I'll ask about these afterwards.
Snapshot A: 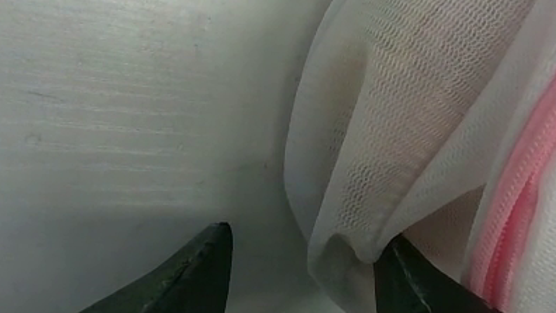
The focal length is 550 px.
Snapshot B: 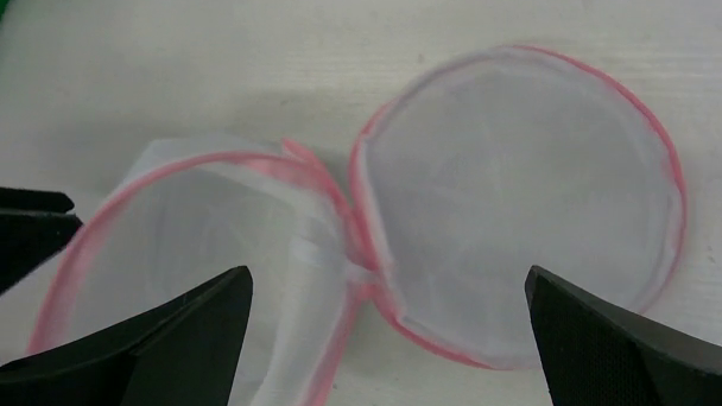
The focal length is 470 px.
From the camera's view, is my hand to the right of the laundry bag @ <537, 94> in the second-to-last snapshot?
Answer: no
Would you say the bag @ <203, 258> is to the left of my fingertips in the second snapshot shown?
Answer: yes
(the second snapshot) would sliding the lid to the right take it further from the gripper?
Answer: yes
